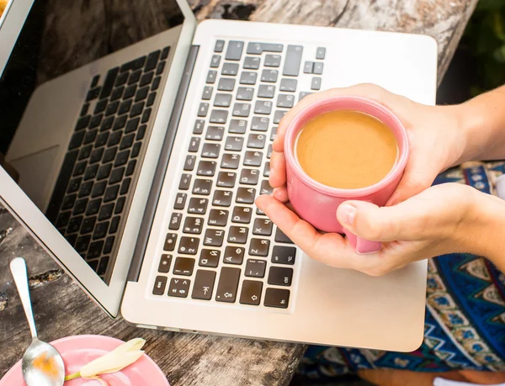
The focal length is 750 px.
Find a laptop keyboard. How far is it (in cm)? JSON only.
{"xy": [236, 179], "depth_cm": 74.3}
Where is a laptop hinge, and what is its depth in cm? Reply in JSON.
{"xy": [161, 168], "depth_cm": 75.8}
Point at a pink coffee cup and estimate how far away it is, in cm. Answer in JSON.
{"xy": [330, 198], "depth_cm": 59.2}
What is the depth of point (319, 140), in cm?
62.7
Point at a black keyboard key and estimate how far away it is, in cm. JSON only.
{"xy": [227, 284], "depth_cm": 68.8}
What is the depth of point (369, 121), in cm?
62.4
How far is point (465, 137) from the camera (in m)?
0.697
